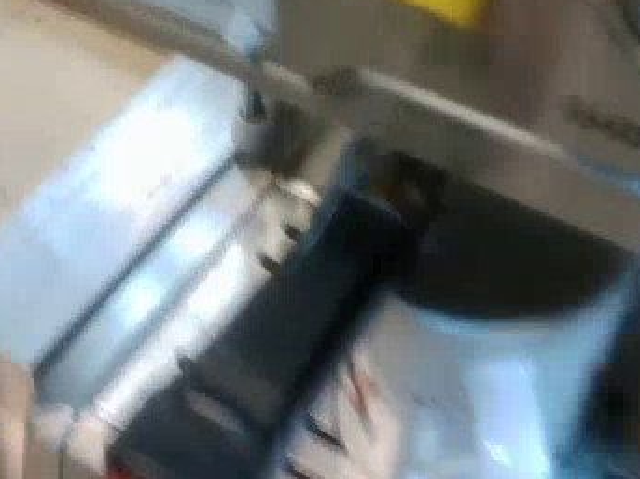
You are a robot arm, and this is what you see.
nearer the camera? the surface at (387, 187) or the surface at (97, 51)

the surface at (387, 187)

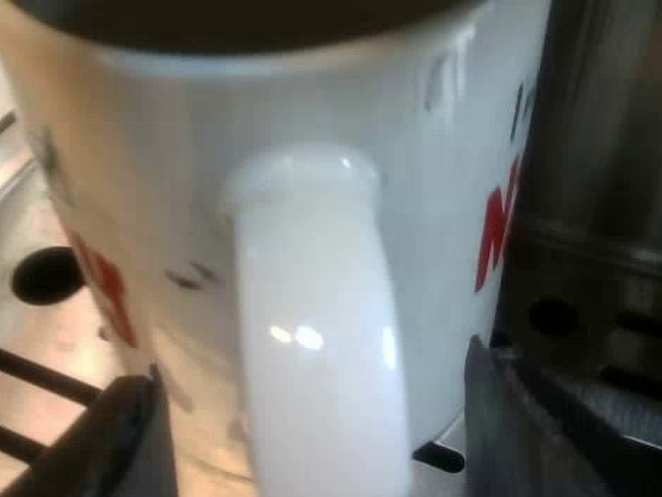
nearer the camera? the surface at (629, 212) or the surface at (202, 478)

the surface at (202, 478)

